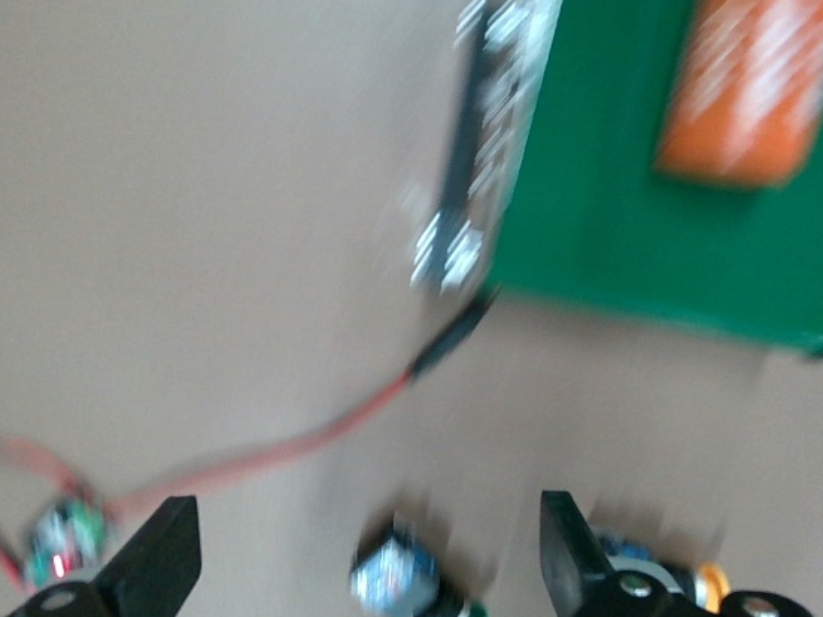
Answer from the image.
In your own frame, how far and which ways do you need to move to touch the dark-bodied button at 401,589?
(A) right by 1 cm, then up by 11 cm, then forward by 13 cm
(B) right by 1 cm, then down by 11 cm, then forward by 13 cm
B
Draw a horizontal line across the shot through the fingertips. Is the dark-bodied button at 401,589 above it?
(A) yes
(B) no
B
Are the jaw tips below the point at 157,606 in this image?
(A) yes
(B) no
B
